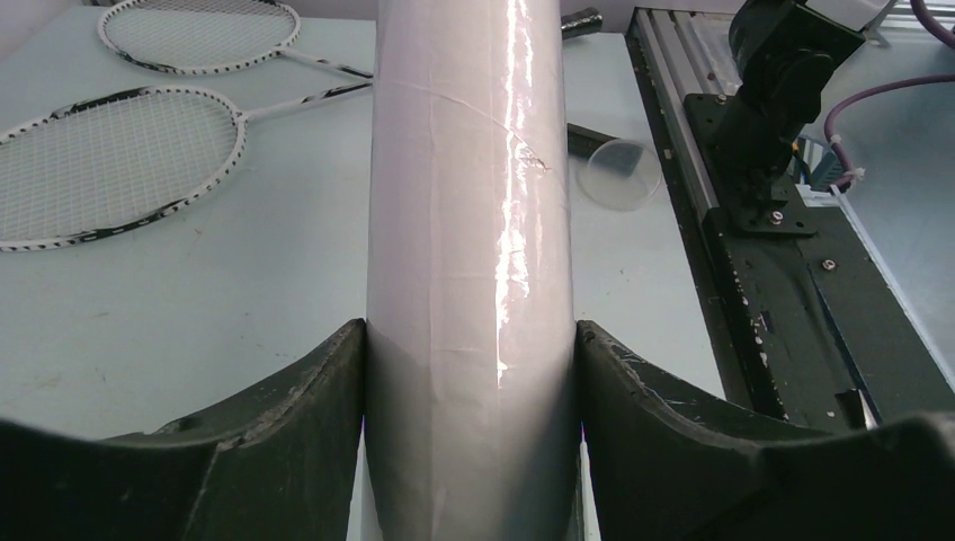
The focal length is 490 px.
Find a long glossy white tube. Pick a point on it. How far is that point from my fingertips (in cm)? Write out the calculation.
Where the fingertips would meet: pixel (474, 330), depth ≈ 14.9 cm
Long glossy white tube: pixel (472, 427), depth ≈ 11.0 cm
Forward = object depth - fingertip depth = 11.0 - 14.9 = -3.9 cm
Right of the fingertips ≈ 0.0 cm
Down from the fingertips ≈ 1.8 cm
Distance = sqrt(forward^2 + right^2 + down^2) = sqrt((-3.9)^2 + 0.0^2 + 1.8^2) = 4.3 cm
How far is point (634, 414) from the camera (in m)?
0.092
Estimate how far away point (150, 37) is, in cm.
56.3
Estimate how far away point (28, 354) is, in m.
0.317
